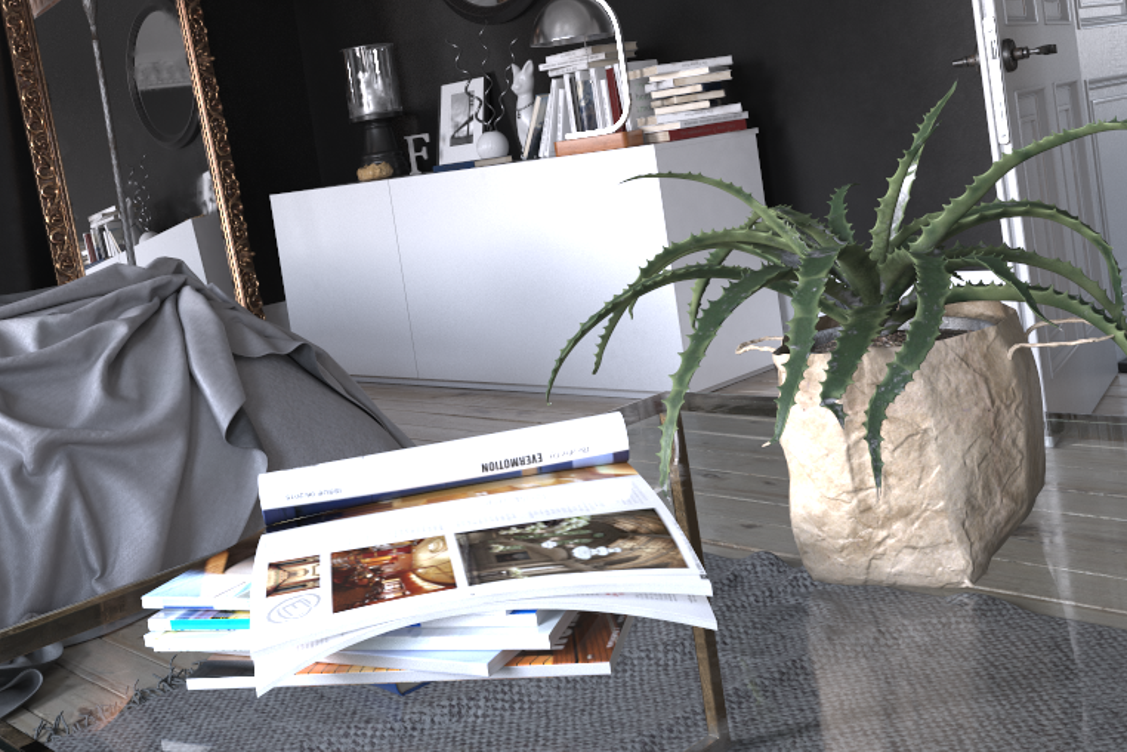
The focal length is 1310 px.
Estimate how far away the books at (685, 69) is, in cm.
471.4
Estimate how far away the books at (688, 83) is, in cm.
472.2
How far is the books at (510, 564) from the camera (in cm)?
103.0
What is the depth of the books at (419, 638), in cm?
106.0
